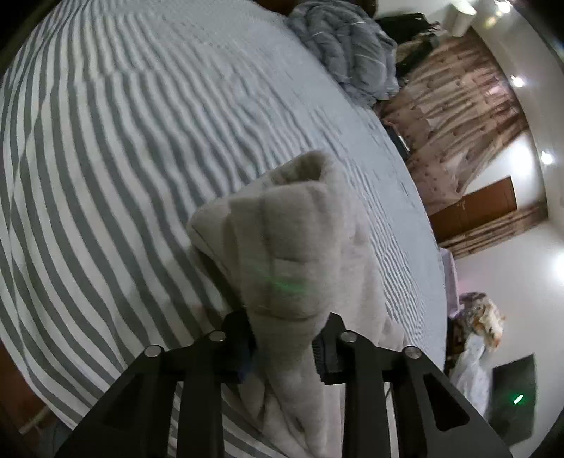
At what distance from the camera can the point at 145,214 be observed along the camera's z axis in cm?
10.0

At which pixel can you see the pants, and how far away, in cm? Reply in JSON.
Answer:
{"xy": [282, 254], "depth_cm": 6.9}

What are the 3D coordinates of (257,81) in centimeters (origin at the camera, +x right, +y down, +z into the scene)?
(-3.3, -20.1, 22.4)

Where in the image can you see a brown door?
(472, 215)

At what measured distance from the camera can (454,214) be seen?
98.58 inches

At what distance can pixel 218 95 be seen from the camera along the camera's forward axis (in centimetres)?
16.7

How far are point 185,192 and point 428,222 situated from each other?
1.371 m

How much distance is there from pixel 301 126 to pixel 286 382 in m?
0.279

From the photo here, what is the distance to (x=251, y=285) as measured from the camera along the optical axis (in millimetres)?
74

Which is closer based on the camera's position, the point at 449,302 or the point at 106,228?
the point at 106,228

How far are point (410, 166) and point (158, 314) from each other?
3.240 meters

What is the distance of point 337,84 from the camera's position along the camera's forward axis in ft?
1.910

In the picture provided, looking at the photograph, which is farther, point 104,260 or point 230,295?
point 230,295

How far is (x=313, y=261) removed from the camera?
0.068 metres

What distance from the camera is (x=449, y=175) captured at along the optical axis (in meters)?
2.266

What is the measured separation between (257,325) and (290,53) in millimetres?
564

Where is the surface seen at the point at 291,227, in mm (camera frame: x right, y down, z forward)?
(3, -3, 67)

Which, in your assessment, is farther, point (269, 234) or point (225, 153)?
point (225, 153)

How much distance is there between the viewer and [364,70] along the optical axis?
53.5 cm
